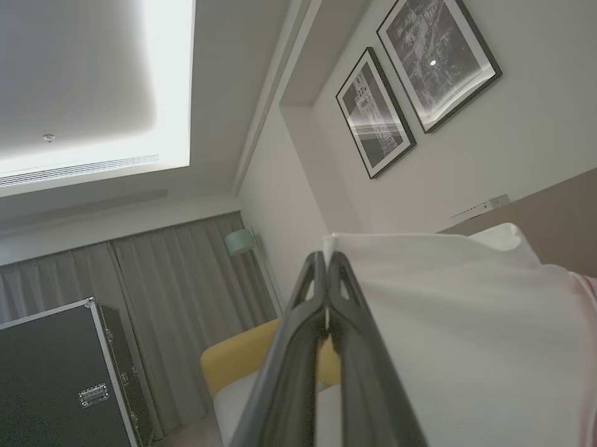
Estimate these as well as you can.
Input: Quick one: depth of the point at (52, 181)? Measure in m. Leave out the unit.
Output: 2.59
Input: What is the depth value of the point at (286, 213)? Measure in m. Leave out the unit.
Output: 2.58
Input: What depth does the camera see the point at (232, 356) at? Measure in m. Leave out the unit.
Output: 2.54
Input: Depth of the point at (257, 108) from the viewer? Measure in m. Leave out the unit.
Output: 2.54
